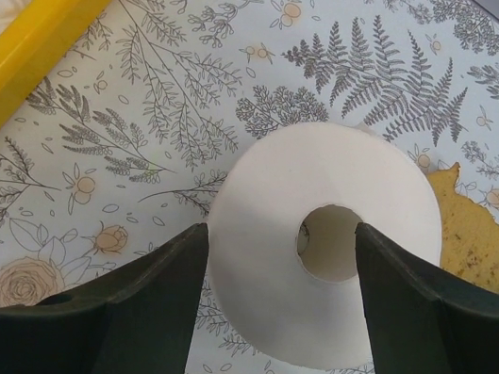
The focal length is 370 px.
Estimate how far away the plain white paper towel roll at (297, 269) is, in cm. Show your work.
True span ≈ 10.6 cm
Edges: (247, 340), (388, 143)
Apparent span = √((388 − 247)² + (340 − 143)²) = 242 px
Depth = focal length × true span ÷ apparent span = 370 × 10.6 ÷ 242 = 16.2 cm
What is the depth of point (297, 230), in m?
0.158
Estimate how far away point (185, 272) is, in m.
0.117
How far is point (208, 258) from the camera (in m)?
0.154
